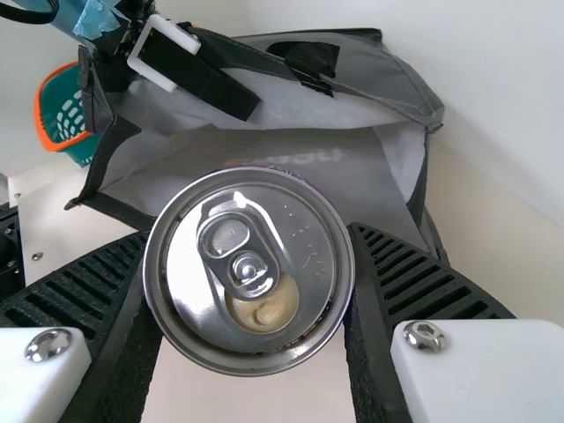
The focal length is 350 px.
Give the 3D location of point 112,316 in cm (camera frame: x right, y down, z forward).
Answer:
(-3.8, 2.4, 7.7)

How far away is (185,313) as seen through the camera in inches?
3.53

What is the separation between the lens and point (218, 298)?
0.09m

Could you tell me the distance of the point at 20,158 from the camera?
28.26 inches

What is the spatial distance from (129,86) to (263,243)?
0.23 meters

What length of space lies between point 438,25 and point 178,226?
451 mm

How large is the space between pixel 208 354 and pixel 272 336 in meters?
0.02

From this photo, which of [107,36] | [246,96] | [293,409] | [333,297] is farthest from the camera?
[293,409]

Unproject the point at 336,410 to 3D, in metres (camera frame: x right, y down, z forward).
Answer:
(0.051, 0.188, 0.324)

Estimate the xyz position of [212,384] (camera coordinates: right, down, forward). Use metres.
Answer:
(-0.071, 0.177, 0.352)

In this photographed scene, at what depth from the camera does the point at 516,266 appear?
383mm

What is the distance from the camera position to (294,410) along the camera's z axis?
0.33 meters

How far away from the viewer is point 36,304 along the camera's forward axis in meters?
0.08

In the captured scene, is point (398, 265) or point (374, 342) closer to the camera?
point (374, 342)

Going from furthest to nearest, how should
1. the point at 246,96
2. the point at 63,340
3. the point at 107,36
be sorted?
the point at 246,96
the point at 107,36
the point at 63,340

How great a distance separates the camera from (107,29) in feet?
0.58

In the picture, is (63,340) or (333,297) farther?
(333,297)

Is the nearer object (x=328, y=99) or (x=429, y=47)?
(x=328, y=99)

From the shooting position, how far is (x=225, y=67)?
0.27 m

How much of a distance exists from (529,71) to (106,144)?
0.40 metres

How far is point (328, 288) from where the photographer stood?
0.09m

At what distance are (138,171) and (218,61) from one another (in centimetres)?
11.0

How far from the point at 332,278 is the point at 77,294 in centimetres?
6.2
